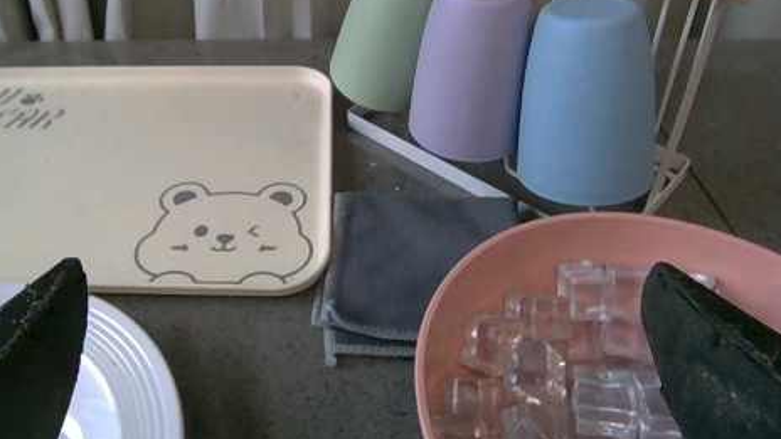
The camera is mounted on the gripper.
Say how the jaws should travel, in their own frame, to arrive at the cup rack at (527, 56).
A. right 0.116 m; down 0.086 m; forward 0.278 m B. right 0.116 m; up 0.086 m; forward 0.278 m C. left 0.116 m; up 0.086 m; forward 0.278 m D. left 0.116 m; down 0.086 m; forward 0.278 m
A. right 0.116 m; down 0.086 m; forward 0.278 m
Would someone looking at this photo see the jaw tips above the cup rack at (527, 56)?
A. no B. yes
A. no
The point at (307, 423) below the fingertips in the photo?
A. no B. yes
B. yes
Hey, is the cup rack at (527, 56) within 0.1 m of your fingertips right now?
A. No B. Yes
A. No
